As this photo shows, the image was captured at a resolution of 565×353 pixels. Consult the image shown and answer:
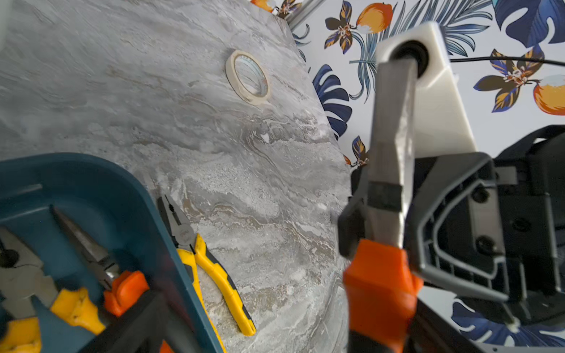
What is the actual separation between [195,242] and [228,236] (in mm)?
56

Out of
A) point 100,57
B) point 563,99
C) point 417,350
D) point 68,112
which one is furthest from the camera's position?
point 563,99

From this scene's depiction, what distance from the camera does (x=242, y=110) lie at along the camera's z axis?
1.327 ft

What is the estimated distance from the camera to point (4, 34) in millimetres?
177

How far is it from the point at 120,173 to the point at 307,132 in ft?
1.393

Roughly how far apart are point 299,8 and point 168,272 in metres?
0.731

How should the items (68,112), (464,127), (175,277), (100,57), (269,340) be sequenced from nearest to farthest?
(464,127)
(175,277)
(68,112)
(100,57)
(269,340)

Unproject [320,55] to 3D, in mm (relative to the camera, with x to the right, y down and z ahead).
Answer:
(111, -331, 699)

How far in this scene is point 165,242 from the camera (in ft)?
0.599

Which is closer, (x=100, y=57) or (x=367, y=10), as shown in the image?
(x=100, y=57)

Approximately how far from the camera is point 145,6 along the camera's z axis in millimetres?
321

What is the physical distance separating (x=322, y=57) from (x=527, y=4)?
42.7 cm

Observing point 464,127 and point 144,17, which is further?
point 144,17

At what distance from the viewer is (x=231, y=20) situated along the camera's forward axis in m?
0.465

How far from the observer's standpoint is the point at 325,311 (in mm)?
400

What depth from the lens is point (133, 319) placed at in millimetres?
73

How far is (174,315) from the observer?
0.605 feet

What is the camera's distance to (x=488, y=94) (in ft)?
1.732

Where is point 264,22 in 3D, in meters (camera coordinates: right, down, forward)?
(-0.043, -0.343, 0.565)

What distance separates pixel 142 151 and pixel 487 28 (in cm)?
68.5

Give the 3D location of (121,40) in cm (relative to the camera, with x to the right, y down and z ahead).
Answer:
(-19.1, -15.1, 28.0)

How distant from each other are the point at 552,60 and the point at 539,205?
551 millimetres

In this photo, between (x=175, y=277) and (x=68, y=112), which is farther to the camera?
(x=68, y=112)
